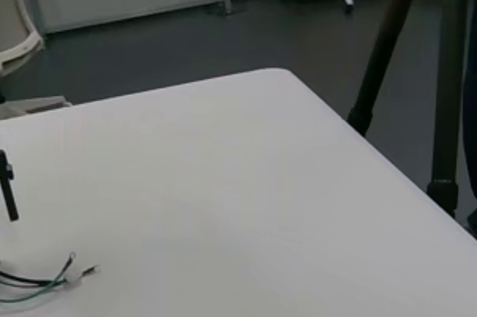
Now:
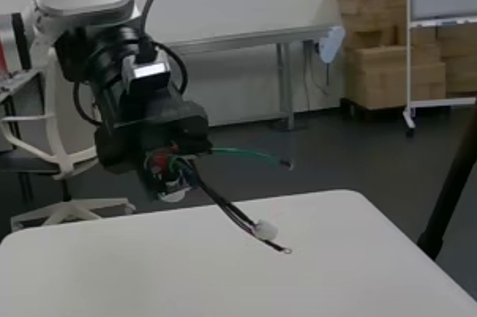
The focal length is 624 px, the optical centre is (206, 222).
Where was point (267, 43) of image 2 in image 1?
out of view
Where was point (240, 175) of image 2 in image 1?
[179, 65]
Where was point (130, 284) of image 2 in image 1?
[58, 177]
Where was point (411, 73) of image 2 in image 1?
out of view
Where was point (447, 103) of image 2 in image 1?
out of view
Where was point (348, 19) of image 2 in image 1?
out of view
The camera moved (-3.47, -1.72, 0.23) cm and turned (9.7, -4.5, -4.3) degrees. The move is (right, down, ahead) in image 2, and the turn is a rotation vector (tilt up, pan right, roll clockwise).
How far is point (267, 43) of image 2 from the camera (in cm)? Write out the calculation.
In image 1: out of view, so can't triangulate
Estimated depth ≈ 490.3 cm
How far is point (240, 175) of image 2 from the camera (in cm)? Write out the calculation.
In image 1: (179, 65)
Lens distortion: small
Without the rotation = (179, 65) rotated by (-9.7, 4.5, 4.3) degrees = (236, 174)
Shift in x = 236 - 240 = -4 px, too small to triangulate
Estimated depth ≈ 405.3 cm
